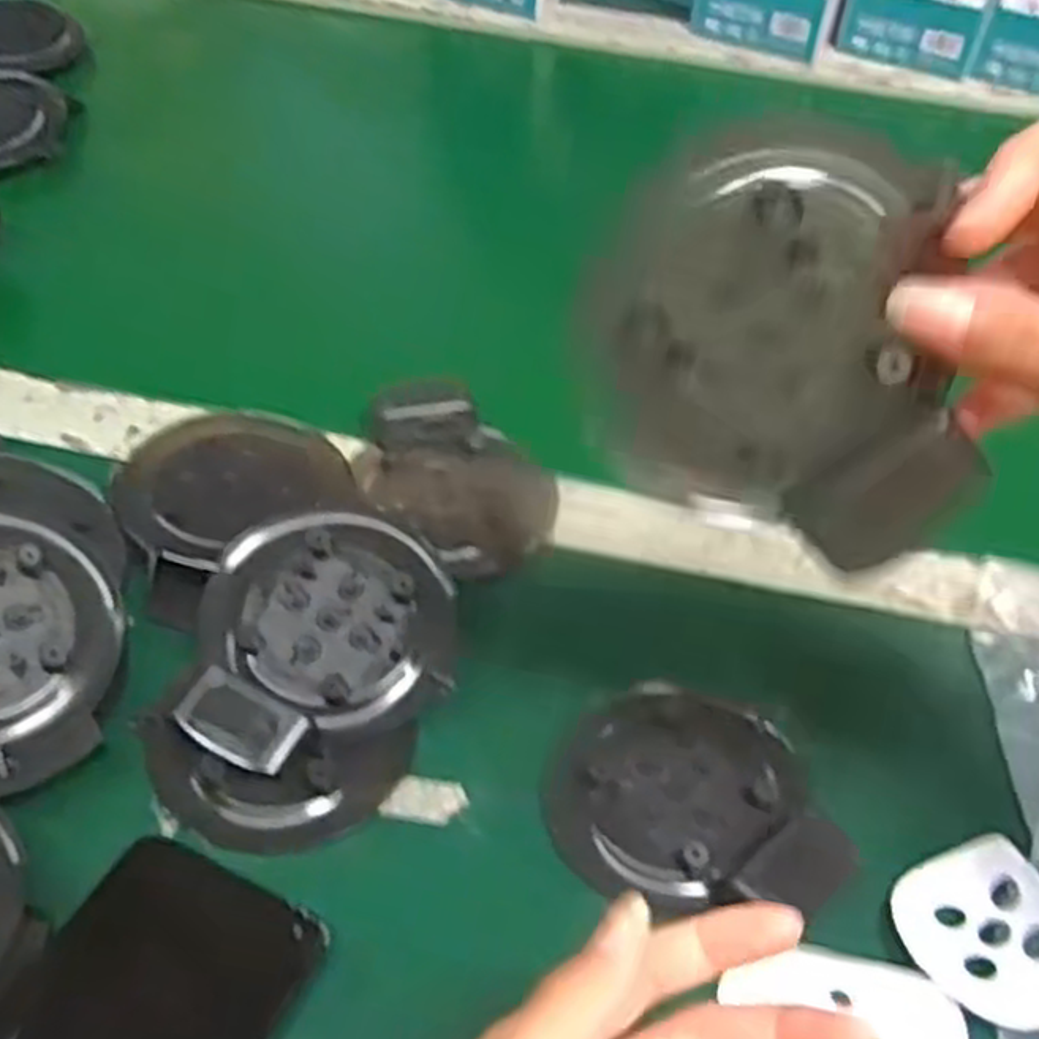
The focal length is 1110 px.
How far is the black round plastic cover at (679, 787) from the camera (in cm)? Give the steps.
Edges: (549, 834), (847, 836)
Physical span ≈ 9.9 cm
Span in pixels = √((847 - 549)² + (836 - 834)²) = 298 px
Depth = focal length · physical span / span in pixels = 1110 · 9.9 / 298 = 36.9 cm
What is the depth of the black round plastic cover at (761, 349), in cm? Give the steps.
Edges: (839, 128), (839, 572)
Physical span ≈ 10.3 cm
Span in pixels = 572 - 128 = 444 px
Depth = focal length · physical span / span in pixels = 1110 · 10.3 / 444 = 25.8 cm
